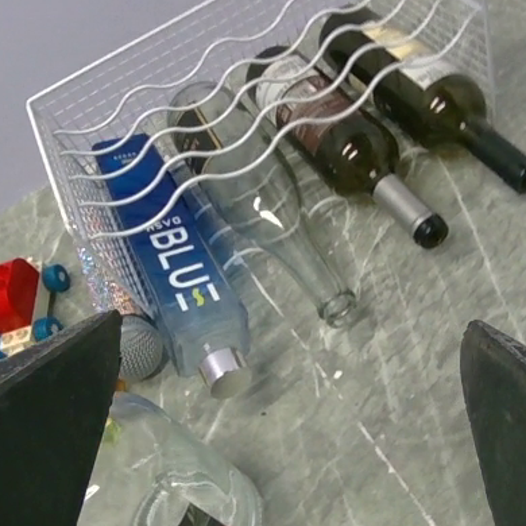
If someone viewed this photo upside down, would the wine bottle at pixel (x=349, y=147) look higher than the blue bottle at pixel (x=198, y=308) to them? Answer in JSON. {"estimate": "no"}
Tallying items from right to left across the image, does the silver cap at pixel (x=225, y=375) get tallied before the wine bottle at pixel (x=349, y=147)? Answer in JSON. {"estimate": "no"}
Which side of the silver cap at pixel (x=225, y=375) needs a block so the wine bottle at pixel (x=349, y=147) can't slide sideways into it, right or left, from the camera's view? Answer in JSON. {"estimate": "right"}
